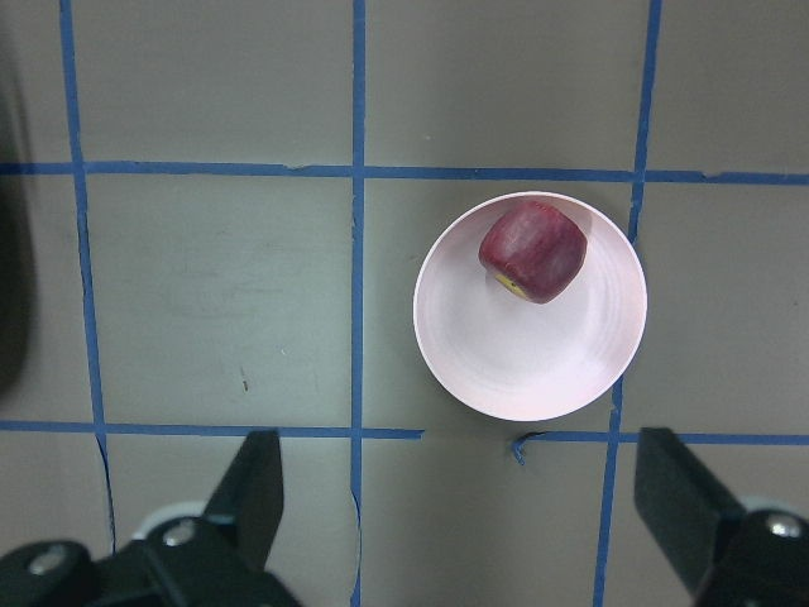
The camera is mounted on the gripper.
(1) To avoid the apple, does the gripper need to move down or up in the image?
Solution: down
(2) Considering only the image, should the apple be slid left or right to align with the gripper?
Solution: left
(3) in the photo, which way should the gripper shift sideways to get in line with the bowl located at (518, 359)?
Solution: right
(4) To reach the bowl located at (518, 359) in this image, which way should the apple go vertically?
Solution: down
